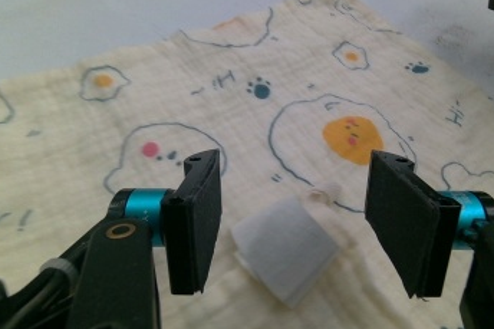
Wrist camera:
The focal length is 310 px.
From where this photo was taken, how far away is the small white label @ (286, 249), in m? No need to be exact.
Looks like 0.14 m.
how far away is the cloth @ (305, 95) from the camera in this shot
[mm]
I'd estimate 199 mm.
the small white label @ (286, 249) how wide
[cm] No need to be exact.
Something like 4 cm.
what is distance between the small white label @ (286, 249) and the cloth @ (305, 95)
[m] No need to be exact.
About 0.10 m.
